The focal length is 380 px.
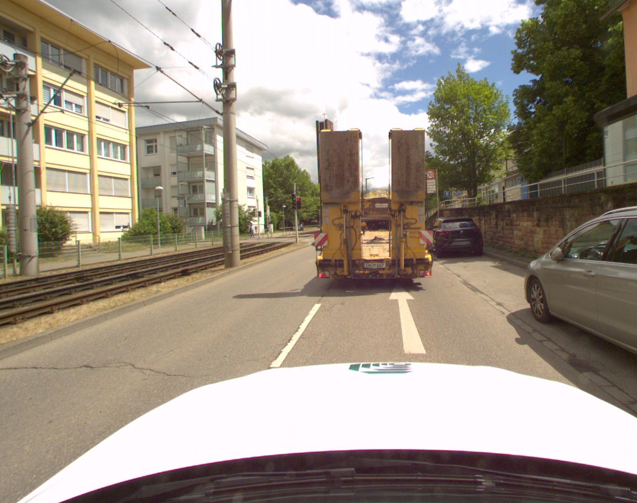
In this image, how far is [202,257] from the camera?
21525 mm

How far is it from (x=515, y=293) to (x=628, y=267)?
410 centimetres

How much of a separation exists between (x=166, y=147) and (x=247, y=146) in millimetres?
9710

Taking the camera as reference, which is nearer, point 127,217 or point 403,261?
point 403,261

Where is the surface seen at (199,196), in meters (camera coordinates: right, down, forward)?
(-13.20, -6.41, 45.85)

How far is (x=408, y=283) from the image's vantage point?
349 inches

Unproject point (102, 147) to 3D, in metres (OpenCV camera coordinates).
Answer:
(-15.38, -7.62, 29.92)

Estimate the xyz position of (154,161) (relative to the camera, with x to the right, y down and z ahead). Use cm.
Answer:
(-1995, -1135, 5056)

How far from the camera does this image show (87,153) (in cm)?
2849

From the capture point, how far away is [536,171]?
1597 cm

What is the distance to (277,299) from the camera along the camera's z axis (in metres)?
7.77

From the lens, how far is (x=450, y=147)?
22.6 m

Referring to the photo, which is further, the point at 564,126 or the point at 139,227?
the point at 139,227

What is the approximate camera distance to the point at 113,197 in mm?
30736

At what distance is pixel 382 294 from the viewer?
7774 mm

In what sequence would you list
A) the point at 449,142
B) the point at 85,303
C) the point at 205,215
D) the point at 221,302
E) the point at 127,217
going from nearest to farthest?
the point at 221,302
the point at 85,303
the point at 449,142
the point at 127,217
the point at 205,215

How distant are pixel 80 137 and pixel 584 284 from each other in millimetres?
32130

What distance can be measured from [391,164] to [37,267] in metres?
13.9

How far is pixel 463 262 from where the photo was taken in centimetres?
1216

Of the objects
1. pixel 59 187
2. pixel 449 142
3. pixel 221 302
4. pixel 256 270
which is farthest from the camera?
pixel 59 187

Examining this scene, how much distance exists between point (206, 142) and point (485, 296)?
45.8m

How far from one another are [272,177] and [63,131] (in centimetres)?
4007

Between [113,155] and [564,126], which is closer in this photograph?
[564,126]
